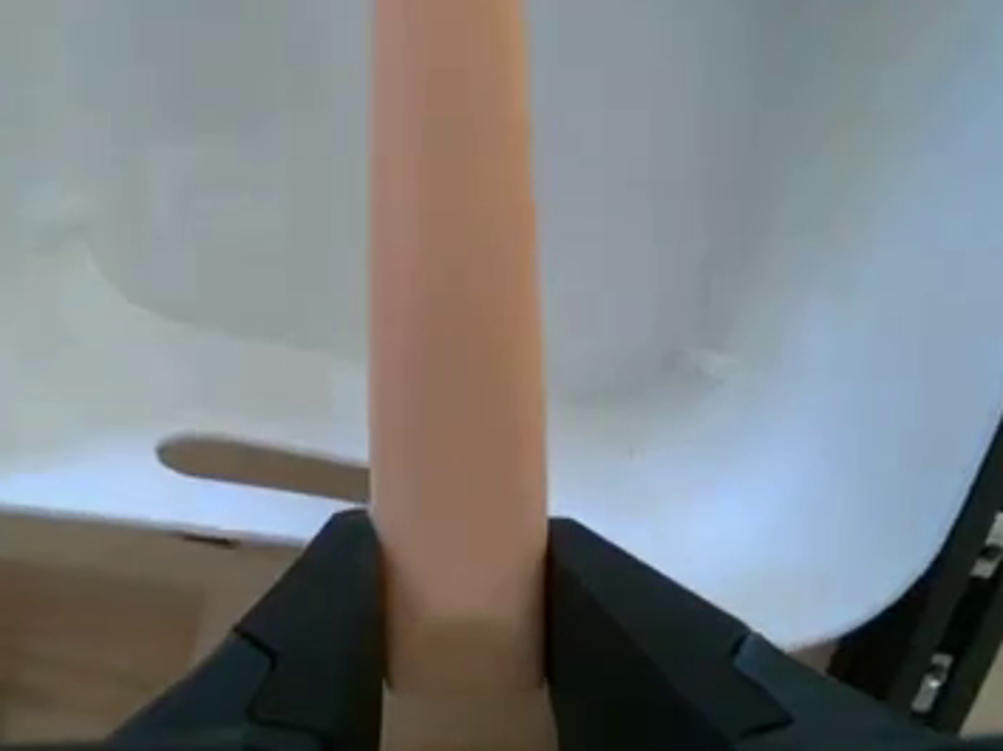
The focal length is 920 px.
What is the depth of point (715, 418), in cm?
18.0
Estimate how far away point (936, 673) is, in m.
0.184
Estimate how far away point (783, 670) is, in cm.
6.9
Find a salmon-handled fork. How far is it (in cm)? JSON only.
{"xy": [457, 222], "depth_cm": 9.2}
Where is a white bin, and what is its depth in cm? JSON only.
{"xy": [63, 196], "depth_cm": 16.6}
